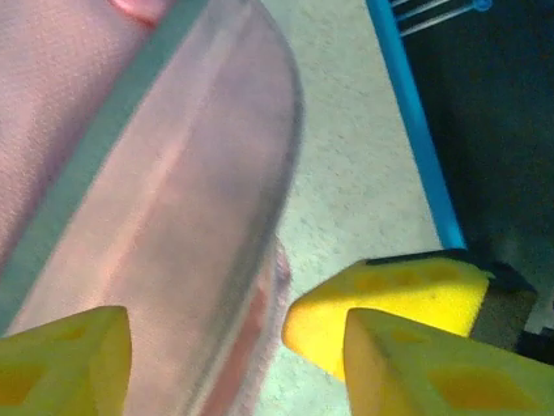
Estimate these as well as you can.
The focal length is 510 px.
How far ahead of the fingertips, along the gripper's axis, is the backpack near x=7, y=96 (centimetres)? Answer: 7.0 cm
